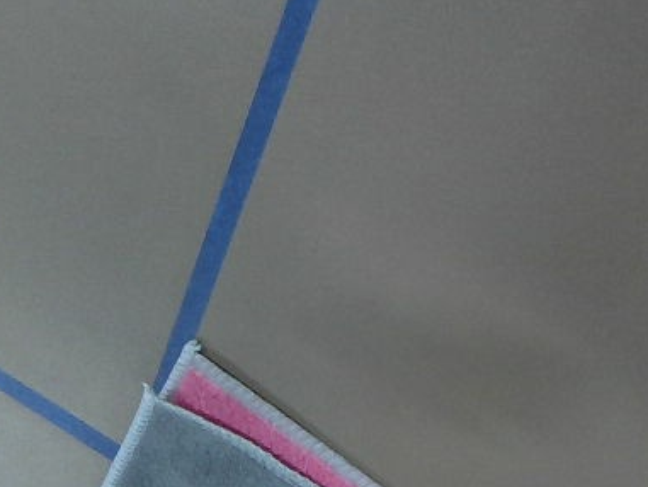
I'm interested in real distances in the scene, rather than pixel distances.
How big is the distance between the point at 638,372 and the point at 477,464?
0.223 ft

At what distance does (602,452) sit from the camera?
26.0cm

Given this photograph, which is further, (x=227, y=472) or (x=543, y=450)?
(x=227, y=472)

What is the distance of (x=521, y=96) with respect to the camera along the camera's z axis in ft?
0.792

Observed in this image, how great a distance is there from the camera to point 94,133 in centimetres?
30.8

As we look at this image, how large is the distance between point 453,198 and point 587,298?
0.055 meters

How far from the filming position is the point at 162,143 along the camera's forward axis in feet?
0.976

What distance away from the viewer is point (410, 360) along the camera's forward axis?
0.919 ft

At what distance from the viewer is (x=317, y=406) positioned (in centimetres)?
30.1

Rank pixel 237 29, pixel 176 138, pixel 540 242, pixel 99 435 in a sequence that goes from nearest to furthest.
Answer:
pixel 540 242 < pixel 237 29 < pixel 176 138 < pixel 99 435

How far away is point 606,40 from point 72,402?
0.262 meters

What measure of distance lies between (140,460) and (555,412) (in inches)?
7.04

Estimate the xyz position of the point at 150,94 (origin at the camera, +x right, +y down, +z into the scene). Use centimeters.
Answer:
(-6.3, -5.5, 29.4)

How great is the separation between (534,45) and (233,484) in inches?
8.20

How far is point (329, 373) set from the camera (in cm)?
29.5

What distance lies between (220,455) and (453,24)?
0.192 meters

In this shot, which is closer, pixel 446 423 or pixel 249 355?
pixel 446 423

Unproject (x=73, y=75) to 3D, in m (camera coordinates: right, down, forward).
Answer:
(-0.094, -0.063, 0.305)

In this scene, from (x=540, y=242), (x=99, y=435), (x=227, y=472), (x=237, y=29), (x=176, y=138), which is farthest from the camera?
(x=99, y=435)

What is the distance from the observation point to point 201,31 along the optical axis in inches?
10.99

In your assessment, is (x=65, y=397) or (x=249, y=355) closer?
(x=249, y=355)

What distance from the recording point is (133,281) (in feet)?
1.047

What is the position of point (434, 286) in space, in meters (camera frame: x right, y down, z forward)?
(0.038, 0.015, 0.269)
